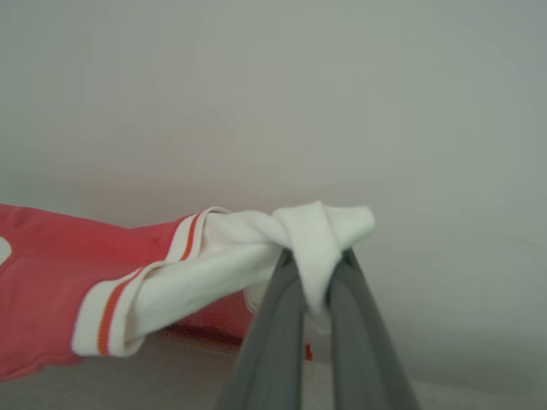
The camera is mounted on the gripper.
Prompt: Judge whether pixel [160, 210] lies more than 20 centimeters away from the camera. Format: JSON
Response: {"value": true}

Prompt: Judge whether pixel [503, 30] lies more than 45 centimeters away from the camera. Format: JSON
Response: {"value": false}

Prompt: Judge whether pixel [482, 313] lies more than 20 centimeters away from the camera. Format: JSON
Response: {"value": true}

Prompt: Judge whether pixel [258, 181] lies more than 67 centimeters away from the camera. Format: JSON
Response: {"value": false}

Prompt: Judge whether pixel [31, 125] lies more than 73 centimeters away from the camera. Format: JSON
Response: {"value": false}

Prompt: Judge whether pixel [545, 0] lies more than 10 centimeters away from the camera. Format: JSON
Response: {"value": true}

